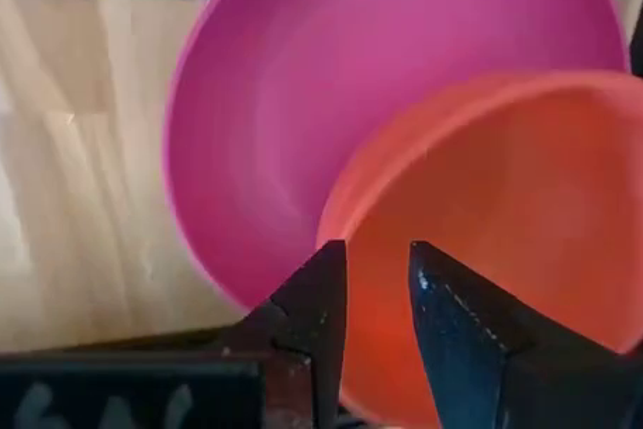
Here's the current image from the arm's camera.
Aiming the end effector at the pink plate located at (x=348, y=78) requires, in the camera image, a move up.
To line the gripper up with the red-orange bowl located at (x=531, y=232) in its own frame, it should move 7 cm to the right and 3 cm down.
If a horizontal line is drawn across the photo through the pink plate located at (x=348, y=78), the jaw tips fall below it.
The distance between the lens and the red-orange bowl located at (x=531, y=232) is 20 cm.
